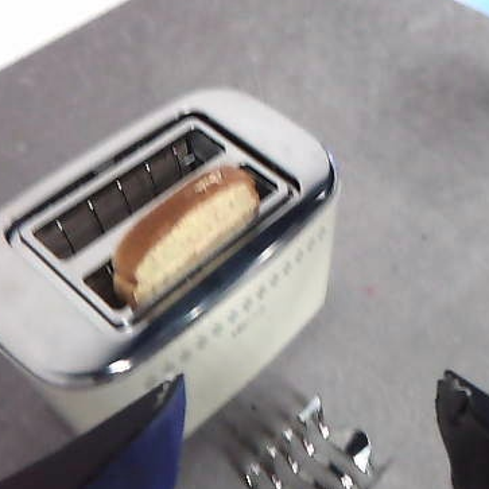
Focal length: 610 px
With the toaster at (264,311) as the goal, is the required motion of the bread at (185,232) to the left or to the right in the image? Right
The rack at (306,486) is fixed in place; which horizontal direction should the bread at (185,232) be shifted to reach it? Right
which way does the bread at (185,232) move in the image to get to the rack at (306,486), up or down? Down
